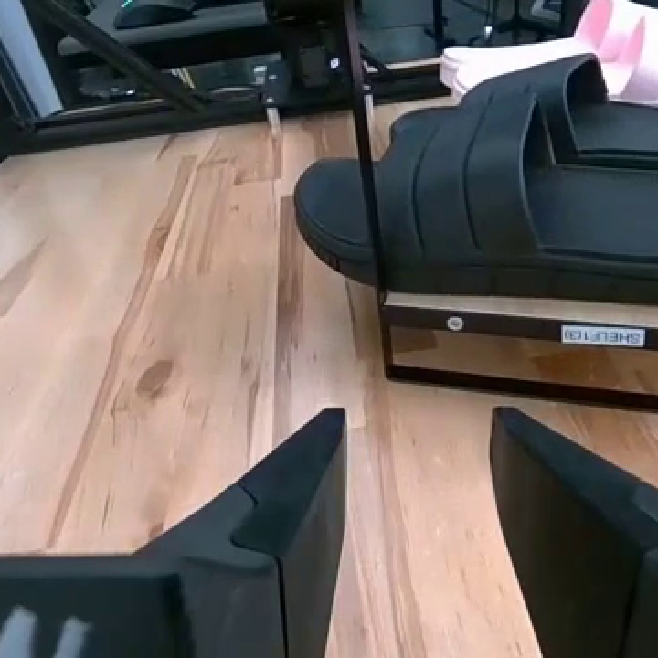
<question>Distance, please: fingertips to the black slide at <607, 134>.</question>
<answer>I'd put it at 29.9 centimetres.</answer>
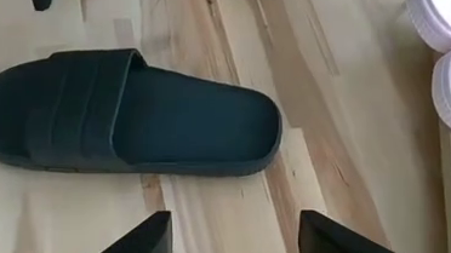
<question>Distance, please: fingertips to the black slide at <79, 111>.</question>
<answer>I'd put it at 19.5 centimetres.</answer>
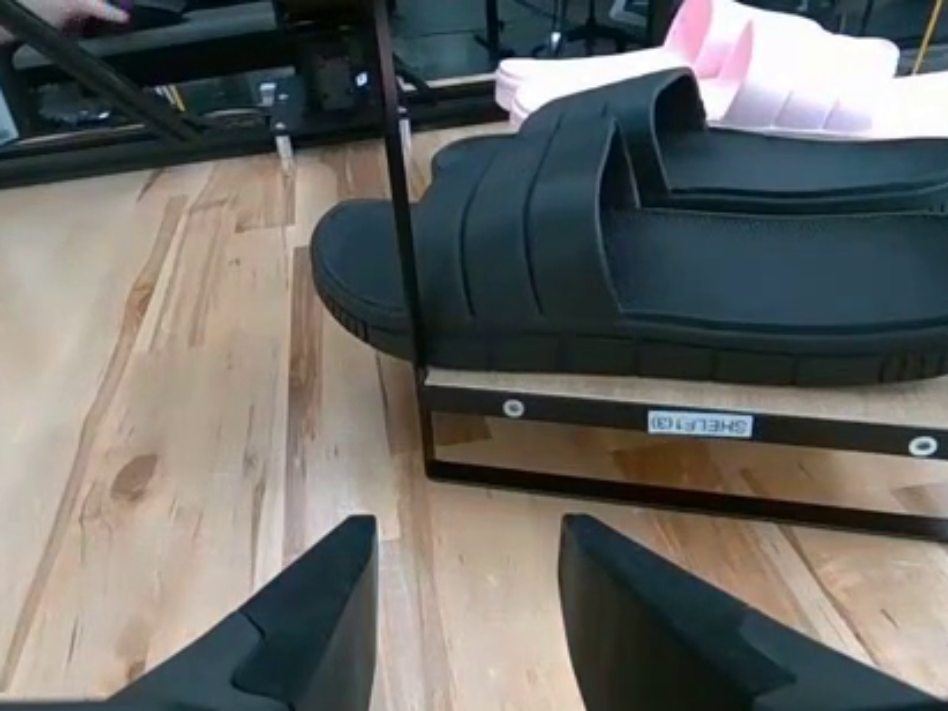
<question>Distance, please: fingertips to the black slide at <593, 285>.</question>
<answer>I'd put it at 15.8 centimetres.</answer>
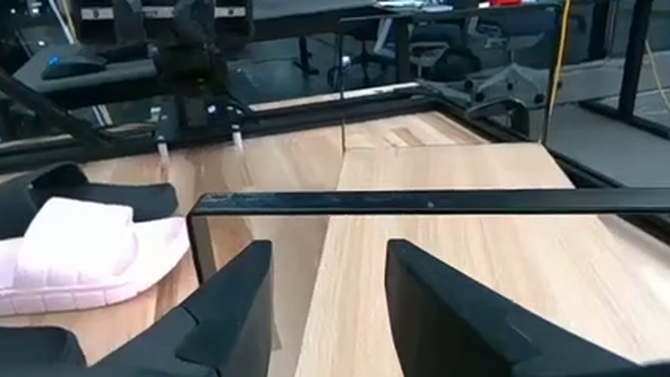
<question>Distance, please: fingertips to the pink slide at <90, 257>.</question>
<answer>I'd put it at 33.2 centimetres.</answer>
